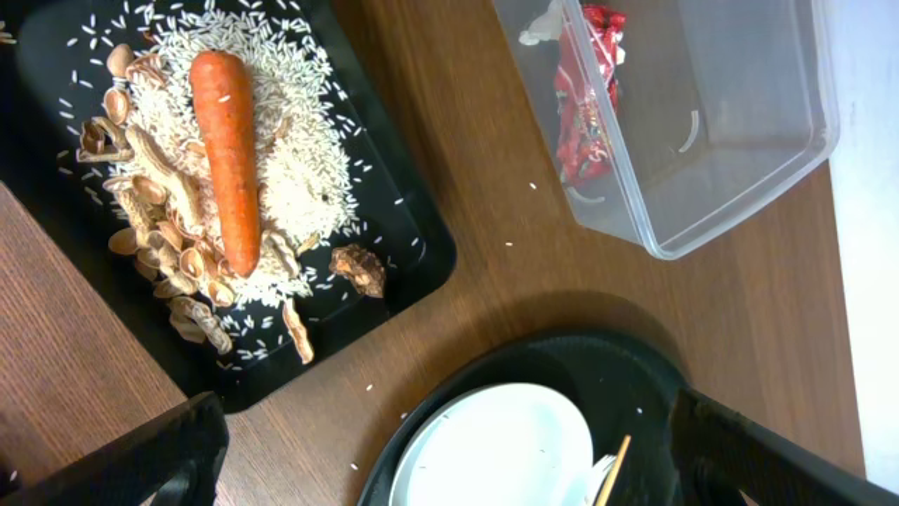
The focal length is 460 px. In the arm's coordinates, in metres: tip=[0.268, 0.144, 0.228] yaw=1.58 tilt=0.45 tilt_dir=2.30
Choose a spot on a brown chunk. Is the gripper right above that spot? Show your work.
Brown chunk: at (357, 266)
Going straight down, the gripper lands at: (331, 248)
Offset right in the picture: about 0.016 m
Offset up in the picture: about -0.010 m
Picture right, in the arm's axes = (cos(yaw), sin(yaw)) = (cos(1.58), sin(1.58)) = (-0.009, 1.000)
Picture up, in the arm's axes = (-sin(yaw), cos(yaw)) = (-1.000, -0.009)
Move = offset right * picture right + offset up * picture up = 0.016 * (-0.009, 1.000) + (-0.010) * (-1.000, -0.009) = (0.010, 0.016) m
New position = tip + move = (0.268, 0.144) + (0.010, 0.016) = (0.278, 0.160) m
Distance to move = sqrt(0.010^2 + 0.016^2) = 0.019 m
Lined up (within 0.02 m)? 0.019 < 0.02, so yes
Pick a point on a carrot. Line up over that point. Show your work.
Carrot: at (219, 76)
Going straight down, the gripper lands at: (331, 248)
Offset right in the picture: about -0.060 m
Offset up in the picture: about 0.103 m
Picture right, in the arm's axes = (cos(yaw), sin(yaw)) = (cos(1.58), sin(1.58)) = (-0.009, 1.000)
Picture up, in the arm's axes = (-sin(yaw), cos(yaw)) = (-1.000, -0.009)
Move = offset right * picture right + offset up * picture up = -0.060 * (-0.009, 1.000) + 0.103 * (-1.000, -0.009) = (-0.102, -0.061) m
New position = tip + move = (0.268, 0.144) + (-0.102, -0.061) = (0.166, 0.083) m
Distance to move = sqrt((-0.102)^2 + (-0.061)^2) = 0.119 m
Lined up already (within 0.02 m)? 0.119 >= 0.02, so no
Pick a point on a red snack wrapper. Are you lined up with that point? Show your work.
Red snack wrapper: at (582, 153)
Going straight down, the gripper lands at: (331, 248)
Offset right in the picture: about 0.166 m
Offset up in the picture: about 0.066 m
Picture right, in the arm's axes = (cos(yaw), sin(yaw)) = (cos(1.58), sin(1.58)) = (-0.009, 1.000)
Picture up, in the arm's axes = (-sin(yaw), cos(yaw)) = (-1.000, -0.009)
Move = offset right * picture right + offset up * picture up = 0.166 * (-0.009, 1.000) + 0.066 * (-1.000, -0.009) = (-0.067, 0.165) m
New position = tip + move = (0.268, 0.144) + (-0.067, 0.165) = (0.201, 0.309) m
Distance to move = sqrt((-0.067)^2 + 0.165^2) = 0.178 m
Lined up (within 0.02 m)? 0.178 >= 0.02, so no
